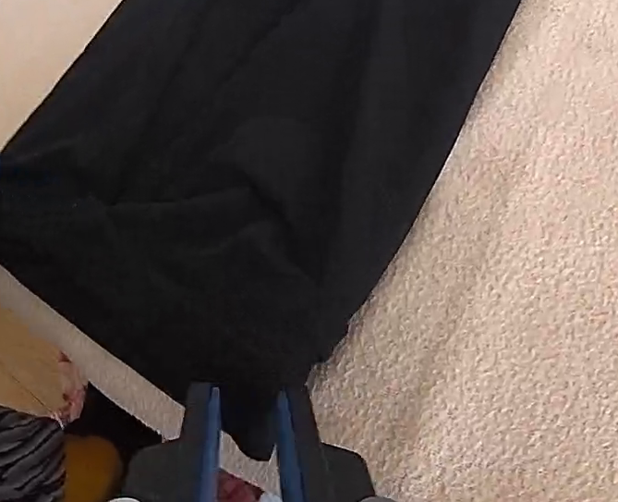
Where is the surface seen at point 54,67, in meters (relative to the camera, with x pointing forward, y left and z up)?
(0.302, 0.148, 0.110)

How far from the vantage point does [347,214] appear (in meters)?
0.156

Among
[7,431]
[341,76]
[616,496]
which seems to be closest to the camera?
[616,496]

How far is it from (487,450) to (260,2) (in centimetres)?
20.5

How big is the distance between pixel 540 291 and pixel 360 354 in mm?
50

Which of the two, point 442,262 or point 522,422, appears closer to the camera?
point 522,422

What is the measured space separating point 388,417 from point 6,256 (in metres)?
0.174

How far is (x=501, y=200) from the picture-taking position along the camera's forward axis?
15.5 centimetres

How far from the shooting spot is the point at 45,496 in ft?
1.326

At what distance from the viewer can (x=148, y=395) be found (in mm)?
168

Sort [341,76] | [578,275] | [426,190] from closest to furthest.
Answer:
[578,275] < [426,190] < [341,76]

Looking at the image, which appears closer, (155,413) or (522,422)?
(522,422)

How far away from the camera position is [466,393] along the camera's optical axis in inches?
5.23

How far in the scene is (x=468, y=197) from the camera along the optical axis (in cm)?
15.9

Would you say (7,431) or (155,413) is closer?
(155,413)

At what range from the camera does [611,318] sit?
0.424 feet

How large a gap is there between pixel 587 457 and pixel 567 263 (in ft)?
0.164

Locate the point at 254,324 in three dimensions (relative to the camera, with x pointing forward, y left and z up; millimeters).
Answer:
(152, 14, -19)

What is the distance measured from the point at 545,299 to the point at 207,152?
0.124 metres

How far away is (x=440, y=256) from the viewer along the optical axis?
6.04 inches

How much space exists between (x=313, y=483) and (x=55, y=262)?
0.154m

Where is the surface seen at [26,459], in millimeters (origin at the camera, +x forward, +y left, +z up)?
(393, 221, -167)

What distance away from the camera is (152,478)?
0.278 feet
